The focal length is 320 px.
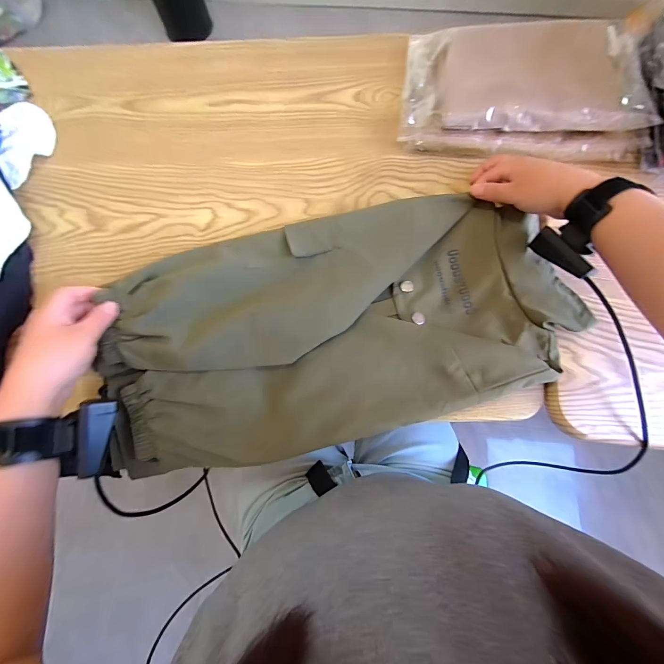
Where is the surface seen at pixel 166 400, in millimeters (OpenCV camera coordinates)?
(-176, 73, 340)

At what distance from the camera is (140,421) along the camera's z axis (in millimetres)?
345

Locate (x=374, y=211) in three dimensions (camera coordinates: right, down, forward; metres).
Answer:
(0.051, -0.144, 0.382)

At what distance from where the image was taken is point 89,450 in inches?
11.76

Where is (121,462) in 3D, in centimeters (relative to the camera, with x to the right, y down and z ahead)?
(-23.4, 14.5, 35.7)

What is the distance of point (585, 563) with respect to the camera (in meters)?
0.18

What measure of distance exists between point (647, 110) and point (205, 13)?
6.496ft

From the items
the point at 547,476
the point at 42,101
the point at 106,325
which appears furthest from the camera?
the point at 547,476

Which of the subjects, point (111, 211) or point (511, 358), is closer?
point (511, 358)

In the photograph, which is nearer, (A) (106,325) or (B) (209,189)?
(A) (106,325)

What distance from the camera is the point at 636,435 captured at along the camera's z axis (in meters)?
0.34

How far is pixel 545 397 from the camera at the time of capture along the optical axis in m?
0.37

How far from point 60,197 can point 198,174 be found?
194 mm

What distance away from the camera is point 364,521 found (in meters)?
0.25

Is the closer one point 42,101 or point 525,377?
point 525,377

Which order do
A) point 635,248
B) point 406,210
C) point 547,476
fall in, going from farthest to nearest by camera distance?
point 547,476
point 406,210
point 635,248

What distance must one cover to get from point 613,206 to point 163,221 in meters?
0.51

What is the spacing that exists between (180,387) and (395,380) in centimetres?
23.3

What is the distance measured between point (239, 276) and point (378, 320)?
0.555 ft

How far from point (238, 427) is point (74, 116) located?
534mm

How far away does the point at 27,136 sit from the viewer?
453 mm

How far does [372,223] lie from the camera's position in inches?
14.97

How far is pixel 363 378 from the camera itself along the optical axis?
352mm
